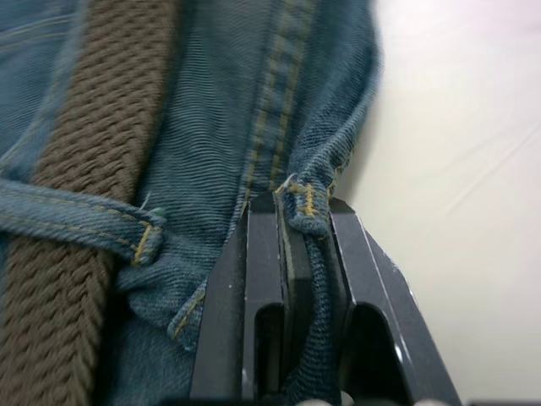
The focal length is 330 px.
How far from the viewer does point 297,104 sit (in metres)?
0.107

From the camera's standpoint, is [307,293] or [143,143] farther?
[143,143]

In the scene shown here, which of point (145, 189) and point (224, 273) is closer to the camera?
point (224, 273)

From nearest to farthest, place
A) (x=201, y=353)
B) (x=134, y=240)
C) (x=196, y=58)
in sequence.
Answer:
(x=201, y=353) → (x=134, y=240) → (x=196, y=58)

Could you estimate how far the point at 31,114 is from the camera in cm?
11.0

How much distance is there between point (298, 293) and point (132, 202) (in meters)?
0.057

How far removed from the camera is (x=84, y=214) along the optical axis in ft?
0.281

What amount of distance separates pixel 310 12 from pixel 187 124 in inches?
2.28

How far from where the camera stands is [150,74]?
0.108m

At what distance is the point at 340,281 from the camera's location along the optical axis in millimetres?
61

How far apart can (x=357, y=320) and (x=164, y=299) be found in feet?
0.156

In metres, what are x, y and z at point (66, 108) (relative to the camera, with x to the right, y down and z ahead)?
(-0.064, -0.030, 0.105)

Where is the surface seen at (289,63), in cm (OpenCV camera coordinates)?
(0.7, -4.6, 11.0)

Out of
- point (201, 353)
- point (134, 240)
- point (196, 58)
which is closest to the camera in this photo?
point (201, 353)

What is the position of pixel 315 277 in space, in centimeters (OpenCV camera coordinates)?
(0.9, 1.5, 6.5)

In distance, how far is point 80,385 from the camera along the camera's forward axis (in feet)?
0.245

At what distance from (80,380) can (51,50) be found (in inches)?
4.39

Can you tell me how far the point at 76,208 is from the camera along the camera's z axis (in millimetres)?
87

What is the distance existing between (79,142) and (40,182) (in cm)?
1.5

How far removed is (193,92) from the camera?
0.366 feet

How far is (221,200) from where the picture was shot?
0.322 ft
